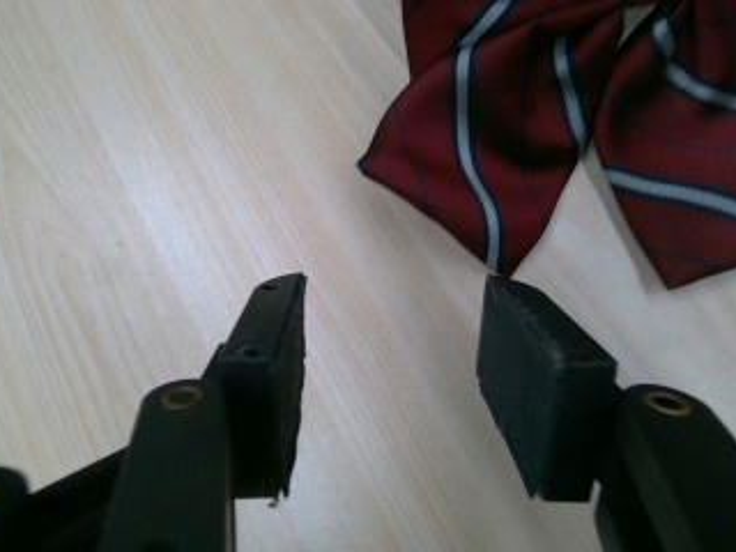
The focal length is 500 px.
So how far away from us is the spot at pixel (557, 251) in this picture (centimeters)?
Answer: 16.4 centimeters
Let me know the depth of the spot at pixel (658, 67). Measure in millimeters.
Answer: 154 millimeters
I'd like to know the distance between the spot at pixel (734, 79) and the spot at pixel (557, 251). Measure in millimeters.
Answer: 73 millimeters
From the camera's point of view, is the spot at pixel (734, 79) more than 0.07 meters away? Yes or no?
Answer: Yes
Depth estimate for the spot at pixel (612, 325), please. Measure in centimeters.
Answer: 16.0 centimeters
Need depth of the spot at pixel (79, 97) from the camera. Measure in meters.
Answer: 0.191 meters
